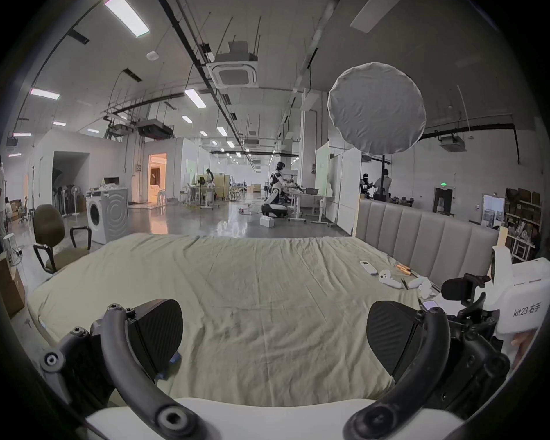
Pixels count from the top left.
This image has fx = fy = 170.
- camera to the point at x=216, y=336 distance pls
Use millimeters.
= 358
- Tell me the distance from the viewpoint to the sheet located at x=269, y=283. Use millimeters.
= 653
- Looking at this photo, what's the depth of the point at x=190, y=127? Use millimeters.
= 6455
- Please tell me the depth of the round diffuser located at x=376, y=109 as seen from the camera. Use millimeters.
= 946
